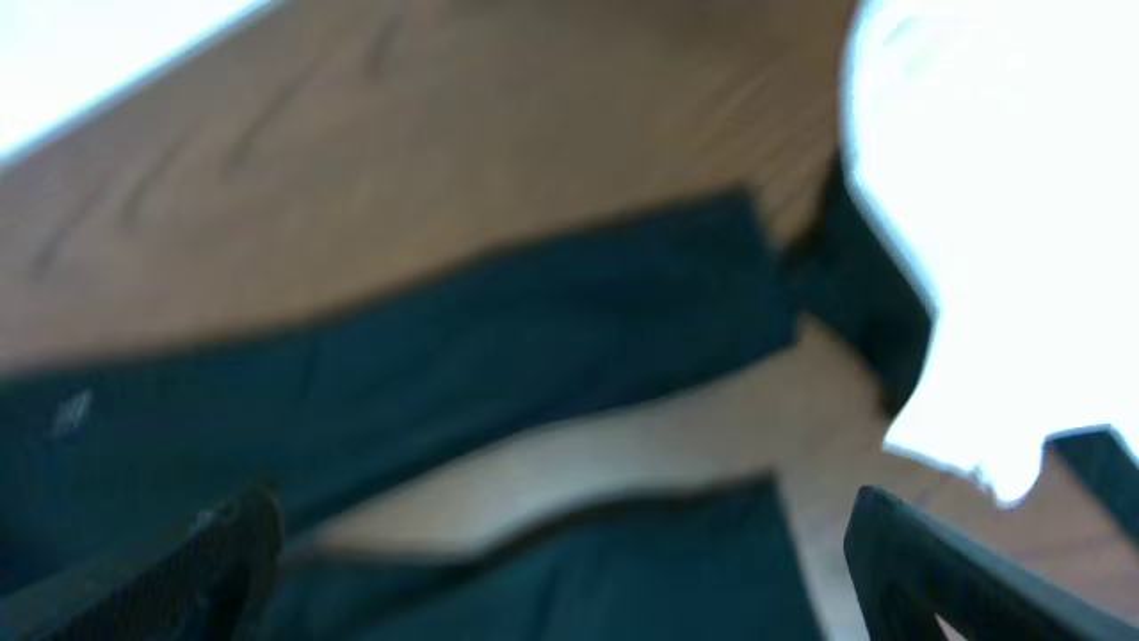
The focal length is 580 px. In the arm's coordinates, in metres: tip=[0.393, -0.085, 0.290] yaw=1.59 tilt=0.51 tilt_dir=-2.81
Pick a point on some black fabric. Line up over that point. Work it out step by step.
Black fabric: at (662, 568)
Going straight down, the gripper lands at: (641, 395)
Offset right in the picture ≈ 0.014 m
Offset up in the picture ≈ -0.115 m
Picture right, in the arm's axes = (cos(yaw), sin(yaw)) = (cos(1.59), sin(1.59)) = (-0.019, 1.000)
Picture up, in the arm's axes = (-sin(yaw), cos(yaw)) = (-1.000, -0.019)
Move = offset right · picture right + offset up · picture up = 0.014 · (-0.019, 1.000) + (-0.115) · (-1.000, -0.019) = (0.115, 0.016) m
New position = tip + move = (0.393, -0.085) + (0.115, 0.016) = (0.508, -0.069) m
Distance to move = √(0.115² + 0.016²) = 0.116 m
Lined up before the move (within 0.02 m)? 0.116 ≥ 0.02, so no
